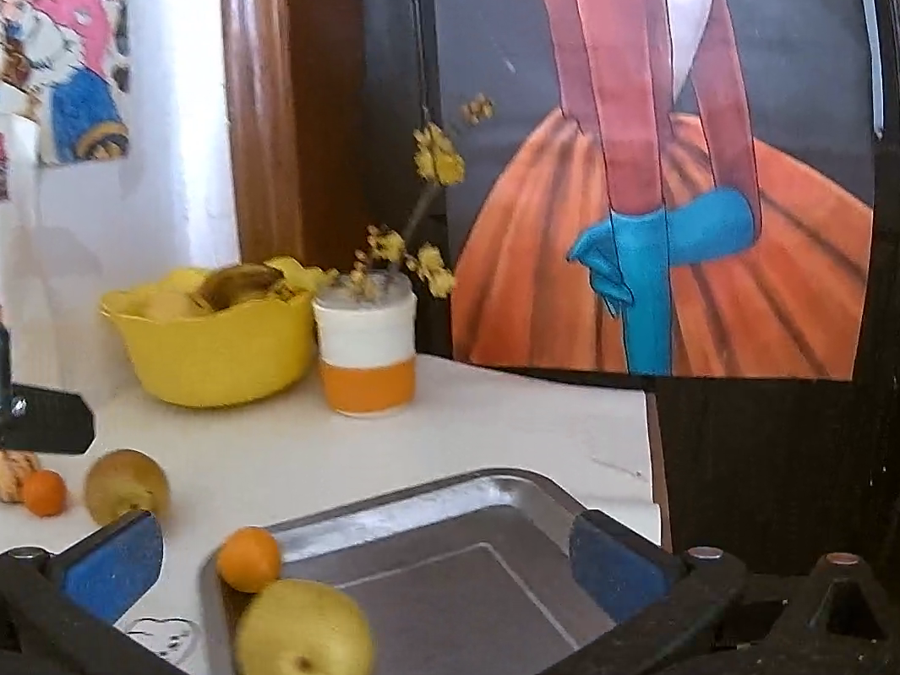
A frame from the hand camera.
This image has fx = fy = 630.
Q1. Tell me the width of the white-and-orange cup @ x=365, y=335 in the real world. Measure in centimeters. Answer in JSON.
A1. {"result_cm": 7.6}

Q2. Which lies at a shorter distance from the camera: the white-and-orange cup @ x=365, y=335 or the brown oval fruit @ x=126, y=481? Answer in JSON.
A2. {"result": "brown oval fruit"}

Q3. Estimate the camera's range to the yellow pear @ x=304, y=633. Measure in centimeters. Answer in JSON.
A3. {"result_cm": 21.4}

